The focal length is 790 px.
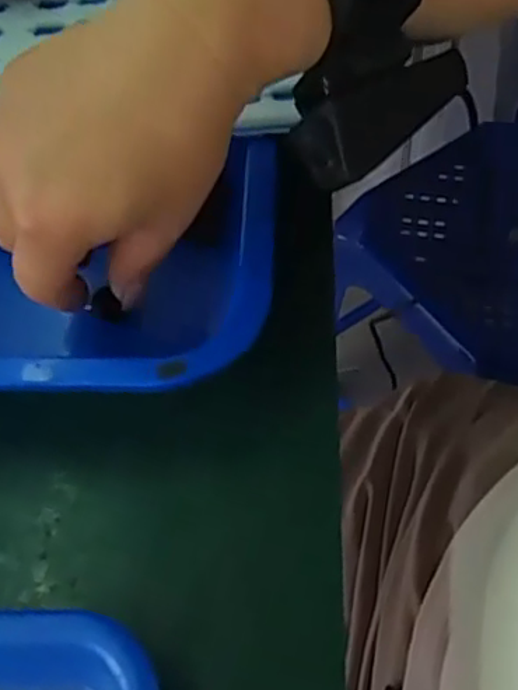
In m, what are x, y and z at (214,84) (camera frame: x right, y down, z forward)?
(-0.013, -0.079, 0.235)

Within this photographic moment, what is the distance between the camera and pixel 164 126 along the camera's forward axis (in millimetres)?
238

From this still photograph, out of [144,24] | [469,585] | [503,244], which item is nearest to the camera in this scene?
[144,24]

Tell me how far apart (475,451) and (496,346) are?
0.259 m

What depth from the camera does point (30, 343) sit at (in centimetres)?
35.0

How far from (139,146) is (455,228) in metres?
0.580

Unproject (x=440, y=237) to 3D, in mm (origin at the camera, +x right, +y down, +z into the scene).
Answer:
(178, -106, 763)

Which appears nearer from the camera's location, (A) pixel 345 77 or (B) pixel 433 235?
(A) pixel 345 77

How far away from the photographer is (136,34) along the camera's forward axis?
0.231 metres

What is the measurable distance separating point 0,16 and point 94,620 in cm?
28.6

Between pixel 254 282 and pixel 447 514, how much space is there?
0.670ft

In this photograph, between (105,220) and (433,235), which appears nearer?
(105,220)

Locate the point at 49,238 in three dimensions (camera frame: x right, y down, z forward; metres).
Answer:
(-0.068, -0.035, 0.253)

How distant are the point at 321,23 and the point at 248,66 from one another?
0.028 meters

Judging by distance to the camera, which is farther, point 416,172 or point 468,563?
point 416,172

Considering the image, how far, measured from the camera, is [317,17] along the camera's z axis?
0.240 meters

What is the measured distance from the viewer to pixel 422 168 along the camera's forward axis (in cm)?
79.1

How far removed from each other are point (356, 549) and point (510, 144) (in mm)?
510

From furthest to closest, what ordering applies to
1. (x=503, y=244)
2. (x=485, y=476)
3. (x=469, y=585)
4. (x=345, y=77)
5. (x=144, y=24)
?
1. (x=503, y=244)
2. (x=485, y=476)
3. (x=469, y=585)
4. (x=345, y=77)
5. (x=144, y=24)

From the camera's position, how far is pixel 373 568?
469 mm

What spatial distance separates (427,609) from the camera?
0.386m

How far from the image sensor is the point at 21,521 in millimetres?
359

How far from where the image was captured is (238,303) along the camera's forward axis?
293 millimetres
